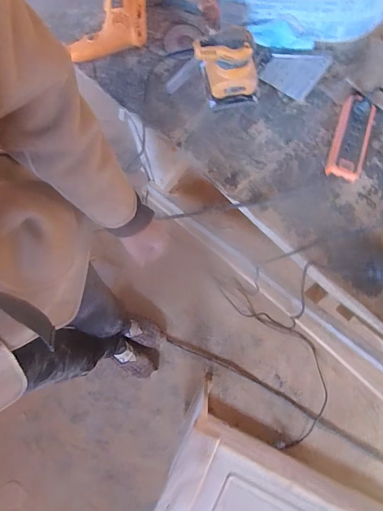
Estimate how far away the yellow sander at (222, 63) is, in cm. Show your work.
Endpoints: (220, 29), (236, 105)
Real span ≈ 15.8 cm
Apparent span = sqrt((236 - 220)^2 + (105 - 29)^2) = 78 px
Focal length ≈ 350 px
Depth = focal length * real span / apparent span = 350 * 15.8 / 78 = 70.9 cm
